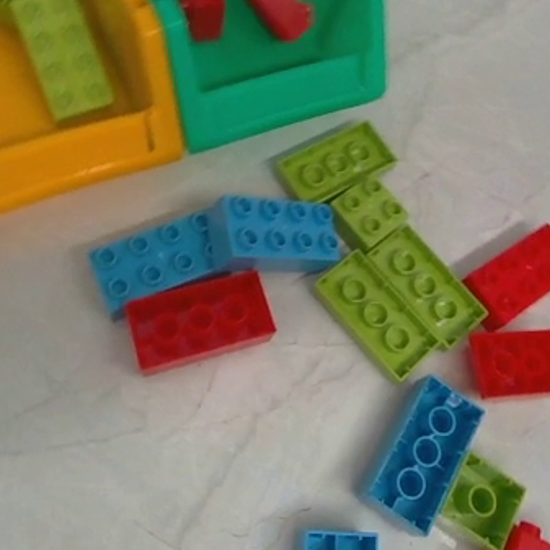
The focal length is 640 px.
How far must the end effector move forward until its tips are level with the small blue lego @ (x=423, y=457)? Give it in centimeters. Answer in JSON.
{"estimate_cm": 14.4}

The small blue lego @ (x=423, y=457) - right of the hand or not? Answer in JSON.
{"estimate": true}

By how much should the gripper move forward to bring its tips level with the lime green brick @ (x=49, y=17)? Give it in centimeters. Answer in JSON.
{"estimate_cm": 26.8}

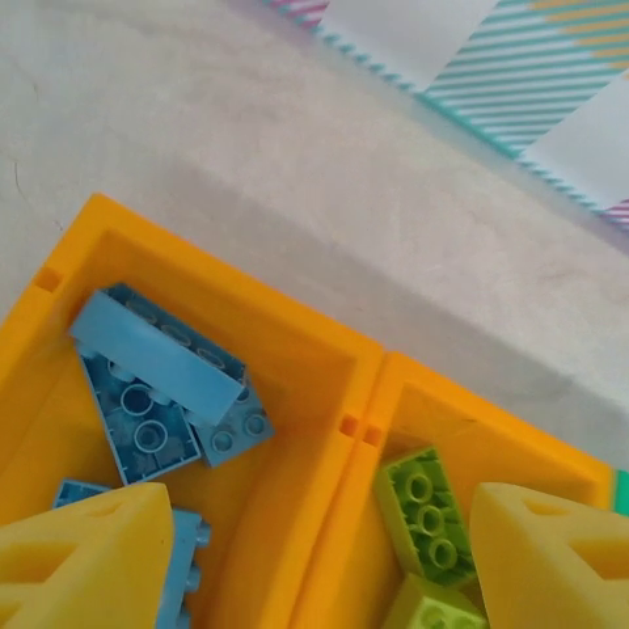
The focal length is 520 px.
How far must the end effector move forward until its tips are level with the lime green brick @ (x=417, y=501)? Give it in centimeters. Answer in JSON.
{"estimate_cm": 11.2}

The lime green brick @ (x=417, y=501) - right of the hand or not? Answer in JSON.
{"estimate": true}

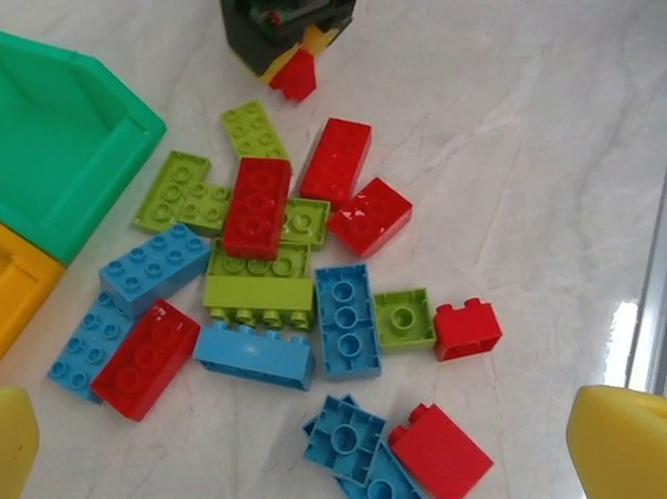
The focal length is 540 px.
How far must the end effector move forward until its tips are level with the blue brick @ (x=158, y=267)? Give it in centimeters. Answer in JSON.
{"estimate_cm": 20.9}

The blue lego @ (x=233, y=351) - right of the hand or not? Answer in JSON.
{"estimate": false}

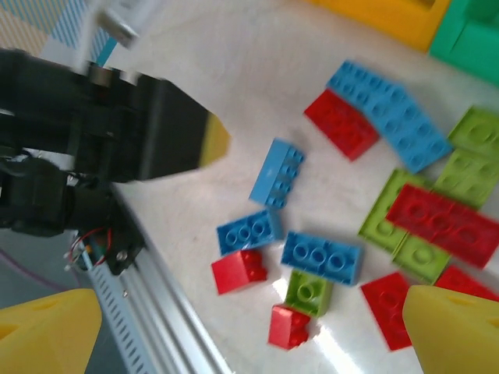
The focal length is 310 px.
How far must the end effector move forward until its tips are level with the blue brick @ (x=335, y=261)? Give it in centimeters. Answer in JSON.
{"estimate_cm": 13.1}

The blue brick @ (x=335, y=261) - right of the hand or not? Answer in JSON.
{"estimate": true}

